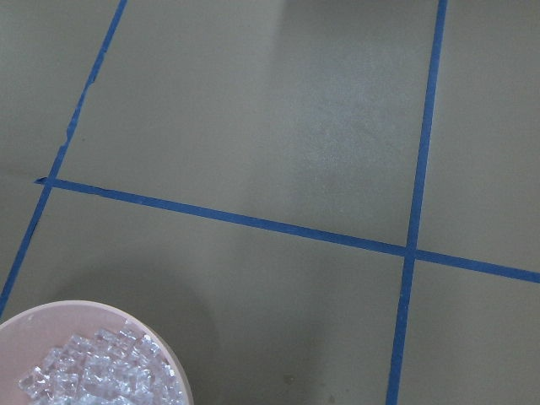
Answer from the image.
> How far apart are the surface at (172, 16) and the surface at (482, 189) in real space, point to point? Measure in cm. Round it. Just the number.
42
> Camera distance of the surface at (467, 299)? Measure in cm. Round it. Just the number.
37
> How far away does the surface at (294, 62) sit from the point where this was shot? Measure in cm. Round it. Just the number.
46
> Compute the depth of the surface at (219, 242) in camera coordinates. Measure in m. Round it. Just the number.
0.41
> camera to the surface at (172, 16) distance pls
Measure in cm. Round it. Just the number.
50
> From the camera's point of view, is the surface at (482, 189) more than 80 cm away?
no
